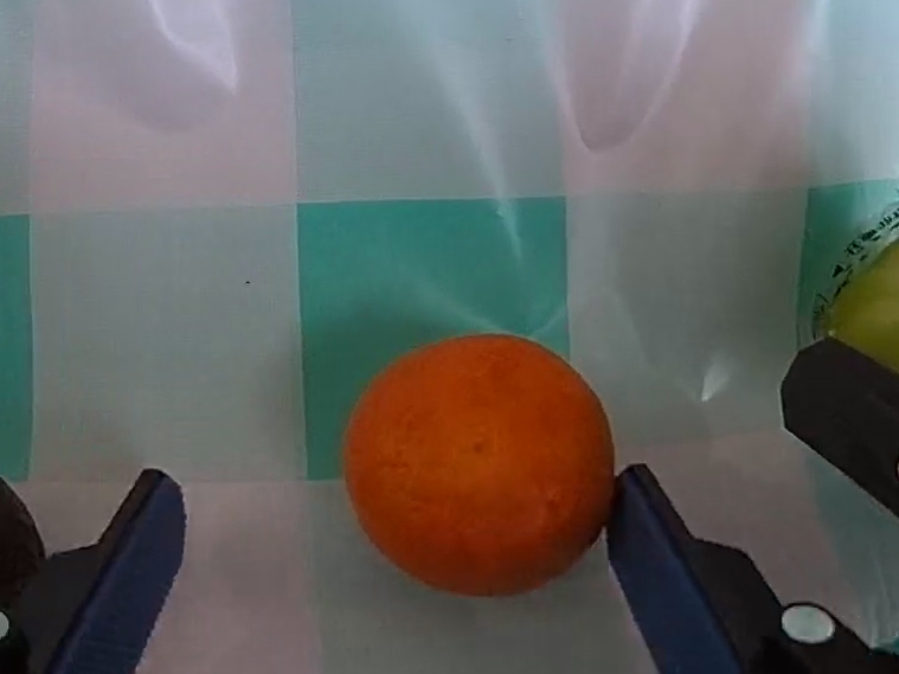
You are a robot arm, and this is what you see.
**Which side of the orange fruit @ (x=475, y=456), left or right from the camera's view, can a gripper come in from sideways with no risk of bumping the green fruit @ (x=897, y=306)?**
Left

**Scanning the photo bottom row first and moving up, which gets encountered later, the green fruit @ (x=897, y=306) or the orange fruit @ (x=475, y=456)?**
The green fruit

**Going by the picture, should the teal-and-white checked cloth @ (x=101, y=1) be shifted right or left to make it less off-centre?**
Right

